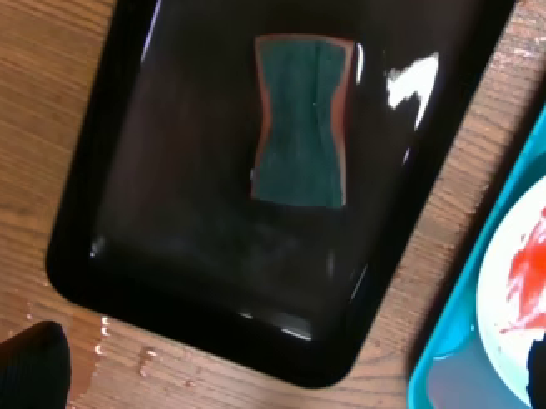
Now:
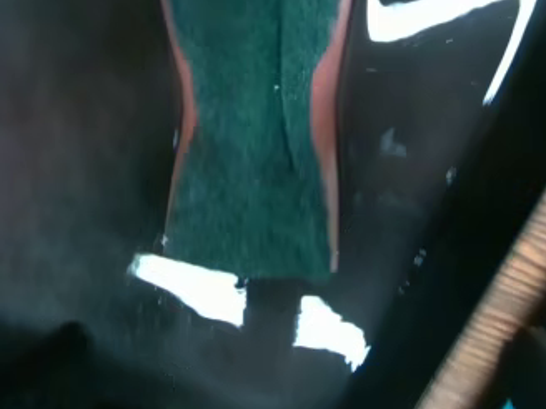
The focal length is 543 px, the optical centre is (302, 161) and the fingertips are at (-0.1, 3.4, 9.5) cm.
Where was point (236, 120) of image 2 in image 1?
[293, 120]
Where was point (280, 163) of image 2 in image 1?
[315, 144]
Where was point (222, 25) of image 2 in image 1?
[287, 74]
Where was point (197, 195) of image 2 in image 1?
[272, 161]
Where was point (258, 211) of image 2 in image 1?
[304, 170]
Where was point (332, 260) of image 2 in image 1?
[343, 197]
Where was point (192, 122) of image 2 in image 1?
[268, 122]
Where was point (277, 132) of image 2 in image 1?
[313, 127]
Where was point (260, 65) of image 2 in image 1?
[306, 93]
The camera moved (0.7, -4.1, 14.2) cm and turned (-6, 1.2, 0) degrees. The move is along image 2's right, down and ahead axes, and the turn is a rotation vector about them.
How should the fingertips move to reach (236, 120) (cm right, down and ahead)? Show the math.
Match in image 1: (293, 120)
Lens distortion: small
Corrected for the turn = (293, 120) rotated by (6, -1.2, 0) degrees = (281, 62)
Shift in y = 62 - 120 = -58 px
Pixels from centre = 62 - 161 = -99 px
Depth = (focal length * move down - pixels from centre * move ahead) / shift = (543 * (-4.1) - (-99) * 14.2) / (-58) = (-2226.3 - (-1405.8)) / (-58) = -820.5 / (-58) = 14.1 cm
Right of the camera = (x - centre x) * depth / focal length = (236 - 302) * 14.1 / 543 = -1.7 cm
Down from the camera = (y - centre y) * depth / focal length = (120 - 161) * 14.1 / 543 = -1.1 cm
Offset = (right, down, depth) - fingertips = (-1.7, -1.1, 14.1) - (-0.1, 3.4, 9.5) = (-1.6, -4.5, 4.6) cm
Is that point where the fingertips would close? no
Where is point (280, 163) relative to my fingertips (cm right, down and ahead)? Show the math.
Match in image 1: (315, 144)
Lens distortion: small
Corrected for the turn = (315, 144) rotated by (6, -1.2, 0) degrees = (304, 87)
Shift in y = 87 - 163 = -76 px
Pixels from centre = 87 - 161 = -74 px
Depth = (focal length * move down - pixels from centre * move ahead) / shift = (543 * (-4.1) - (-74) * 14.2) / (-76) = (-2226.3 - (-1050.8)) / (-76) = -1175.5 / (-76) = 15.5 cm
Right of the camera = (x - centre x) * depth / focal length = (280 - 302) * 15.5 / 543 = -0.6 cm
Down from the camera = (y - centre y) * depth / focal length = (163 - 161) * 15.5 / 543 = 0.1 cm
Offset = (right, down, depth) - fingertips = (-0.6, 0.1, 15.5) - (-0.1, 3.4, 9.5) = (-0.5, -3.3, 6.0) cm
Is that point where the fingertips would close? no
